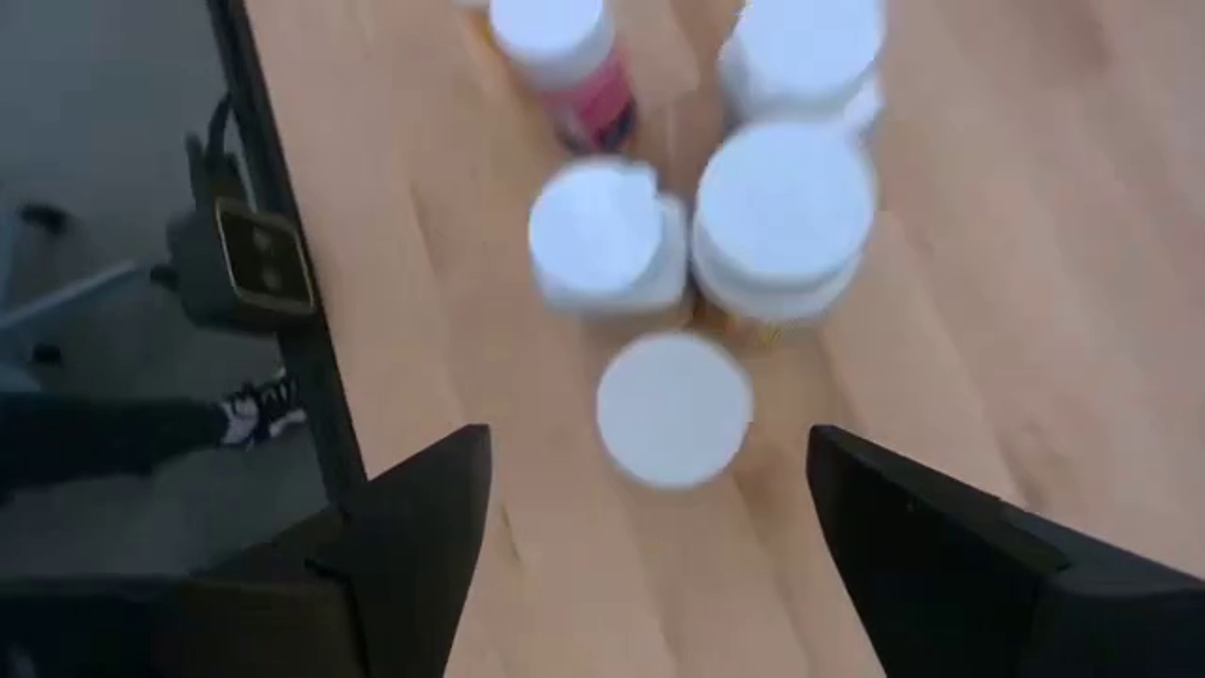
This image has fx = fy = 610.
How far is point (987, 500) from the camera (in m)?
0.077
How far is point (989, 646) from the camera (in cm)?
6.5
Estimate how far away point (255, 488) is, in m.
1.176
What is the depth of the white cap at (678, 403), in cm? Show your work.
Real span ≈ 4.6 cm
Edges: (617, 465), (728, 354)
Span in pixels = √((728 − 617)² + (465 − 354)²) = 157 px
Distance from the camera = focal length × real span / span in pixels = 610 × 4.6 / 157 = 17.9 cm
